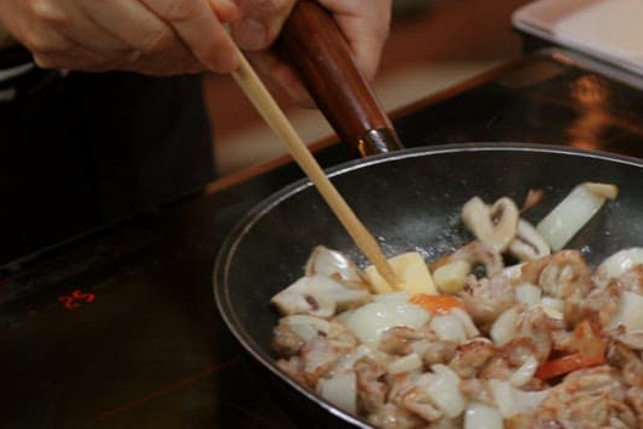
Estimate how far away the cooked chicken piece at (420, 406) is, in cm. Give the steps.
Endpoints: (397, 392), (442, 418)
Actual size ≈ 2.4 cm
Size in pixels = √((442 − 397)² + (418 − 392)²) = 52 px
Focal length ≈ 2040 px
Depth = focal length × actual size / size in pixels = 2040 × 2.4 / 52 = 94.2 cm
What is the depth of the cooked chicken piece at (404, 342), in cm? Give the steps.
Endpoints: (381, 337), (429, 344)
Actual size ≈ 2.3 cm
Size in pixels = √((429 − 381)² + (344 − 337)²) = 49 px
Depth = focal length × actual size / size in pixels = 2040 × 2.3 / 49 = 95.8 cm
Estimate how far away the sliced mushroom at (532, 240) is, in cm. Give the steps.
Endpoints: (520, 219), (549, 255)
Actual size ≈ 2.4 cm
Size in pixels = √((549 − 520)² + (255 − 219)²) = 46 px
Depth = focal length × actual size / size in pixels = 2040 × 2.4 / 46 = 106.4 cm
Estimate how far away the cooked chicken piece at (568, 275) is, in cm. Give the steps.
Endpoints: (538, 281), (592, 281)
Actual size ≈ 2.7 cm
Size in pixels = 592 − 538 = 54 px
Depth = focal length × actual size / size in pixels = 2040 × 2.7 / 54 = 102.0 cm
